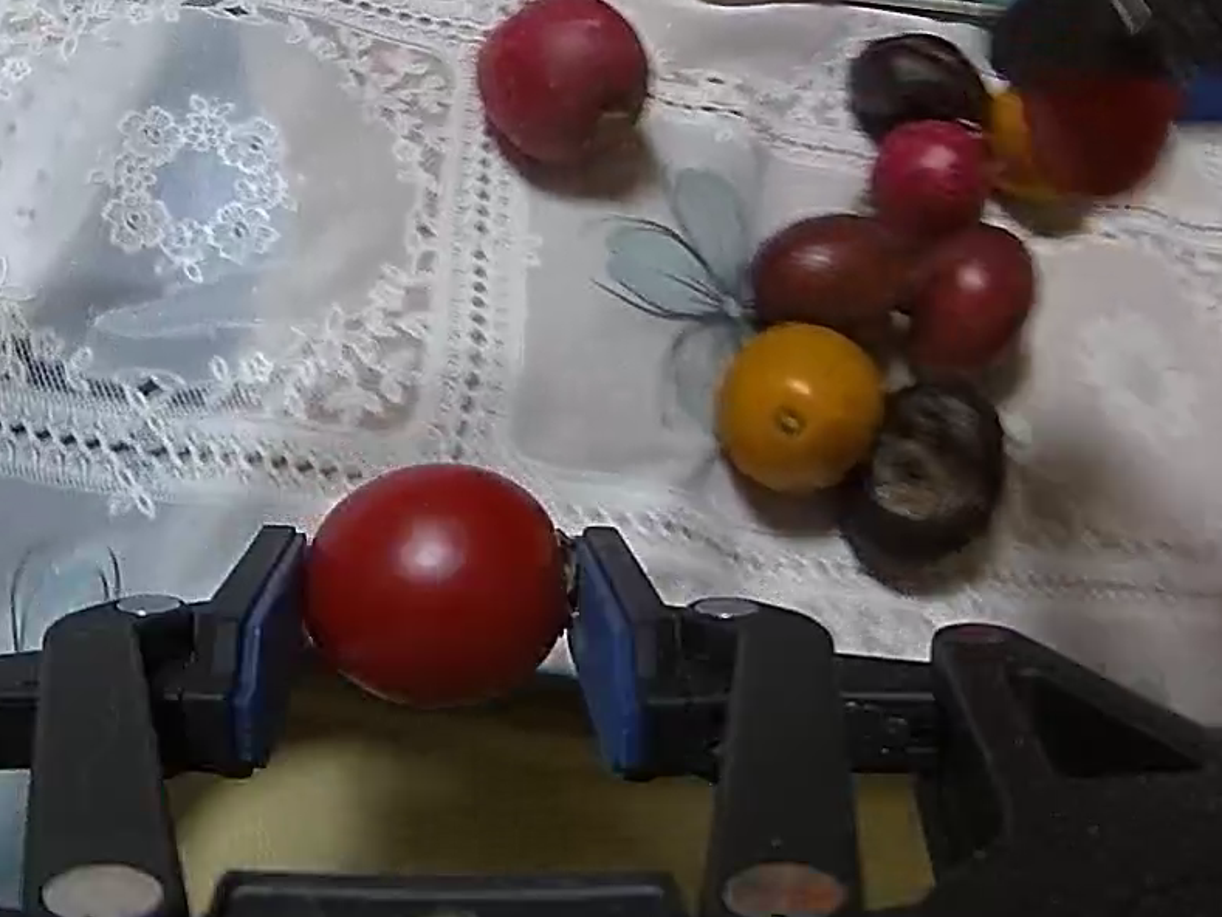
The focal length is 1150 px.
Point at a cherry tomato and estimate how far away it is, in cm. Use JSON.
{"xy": [434, 586], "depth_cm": 13.3}
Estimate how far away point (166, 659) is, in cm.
10.7
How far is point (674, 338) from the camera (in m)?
0.26
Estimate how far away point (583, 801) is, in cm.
21.3
